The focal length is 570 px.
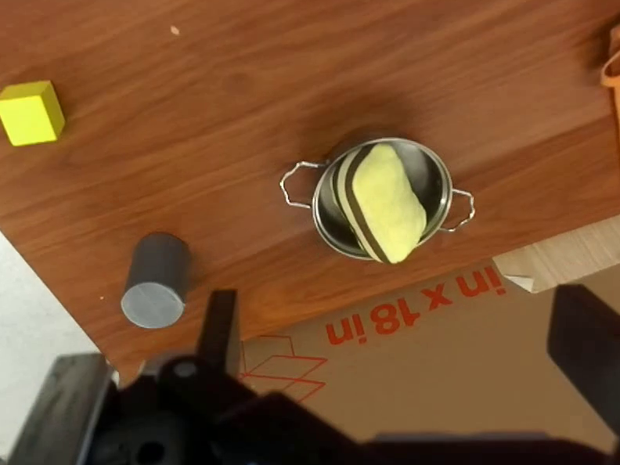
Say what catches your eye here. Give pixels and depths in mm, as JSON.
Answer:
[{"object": "pot", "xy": [430, 173], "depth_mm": 418}]

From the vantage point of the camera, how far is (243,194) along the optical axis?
44.0 cm

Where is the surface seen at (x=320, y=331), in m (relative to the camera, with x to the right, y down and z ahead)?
(0.009, 0.090, 0.519)

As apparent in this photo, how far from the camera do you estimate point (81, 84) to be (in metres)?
0.380

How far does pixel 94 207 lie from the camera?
0.432 meters

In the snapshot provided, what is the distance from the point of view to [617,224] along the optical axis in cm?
48.8

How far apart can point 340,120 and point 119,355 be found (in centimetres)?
29.4

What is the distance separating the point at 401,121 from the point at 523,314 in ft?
0.622

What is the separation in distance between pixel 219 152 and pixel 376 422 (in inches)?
9.51

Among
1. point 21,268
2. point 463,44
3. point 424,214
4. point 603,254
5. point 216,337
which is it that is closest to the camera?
point 216,337

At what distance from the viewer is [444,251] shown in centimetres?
49.0

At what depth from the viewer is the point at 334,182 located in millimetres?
402

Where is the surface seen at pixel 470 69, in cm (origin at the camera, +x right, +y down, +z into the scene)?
(11.1, -11.3, 40.3)

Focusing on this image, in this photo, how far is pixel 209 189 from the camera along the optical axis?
1.426 ft

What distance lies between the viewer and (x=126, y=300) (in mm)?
402

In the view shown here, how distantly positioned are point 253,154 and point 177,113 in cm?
6.1

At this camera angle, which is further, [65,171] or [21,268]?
[21,268]

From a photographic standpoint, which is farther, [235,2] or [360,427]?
[360,427]
